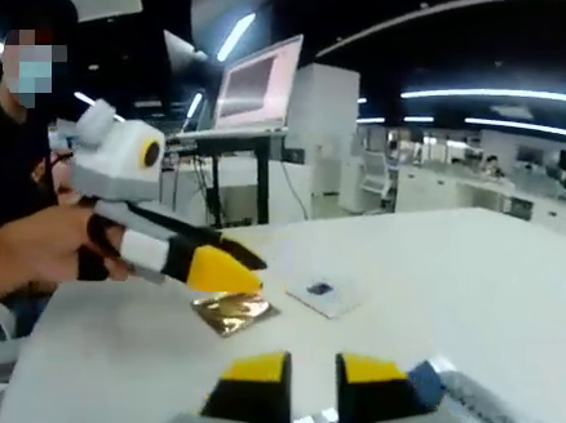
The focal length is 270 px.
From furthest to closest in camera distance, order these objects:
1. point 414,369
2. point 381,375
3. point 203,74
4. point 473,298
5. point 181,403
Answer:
point 203,74, point 473,298, point 414,369, point 181,403, point 381,375

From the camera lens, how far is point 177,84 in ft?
4.062

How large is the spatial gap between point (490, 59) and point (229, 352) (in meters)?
4.429

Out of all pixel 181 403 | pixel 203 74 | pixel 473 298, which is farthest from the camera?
pixel 203 74

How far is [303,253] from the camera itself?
0.389 m

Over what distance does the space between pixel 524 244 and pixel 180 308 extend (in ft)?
2.313

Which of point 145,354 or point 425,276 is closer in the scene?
point 145,354

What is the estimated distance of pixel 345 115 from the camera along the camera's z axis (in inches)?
176.31

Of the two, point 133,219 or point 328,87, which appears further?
point 328,87

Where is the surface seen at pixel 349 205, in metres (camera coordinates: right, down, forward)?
(0.934, -0.089, 3.758)

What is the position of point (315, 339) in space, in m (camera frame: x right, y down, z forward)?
(0.026, 0.106, 0.206)

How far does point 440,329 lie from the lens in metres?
0.206

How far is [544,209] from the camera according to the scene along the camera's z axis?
1.354 metres

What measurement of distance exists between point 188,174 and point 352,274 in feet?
5.082

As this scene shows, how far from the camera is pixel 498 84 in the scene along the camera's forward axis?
3.029 meters

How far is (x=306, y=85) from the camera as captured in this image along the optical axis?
4.349 m

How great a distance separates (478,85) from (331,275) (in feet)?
16.407

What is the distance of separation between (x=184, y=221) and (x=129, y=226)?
0.230 feet

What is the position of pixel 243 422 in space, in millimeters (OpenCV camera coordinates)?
(-13, 60, 60)

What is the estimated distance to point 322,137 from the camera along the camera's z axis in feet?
14.544

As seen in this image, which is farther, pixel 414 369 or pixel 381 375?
pixel 414 369

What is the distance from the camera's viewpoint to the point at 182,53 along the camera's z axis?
1224 mm

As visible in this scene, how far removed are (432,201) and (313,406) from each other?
2.706 m
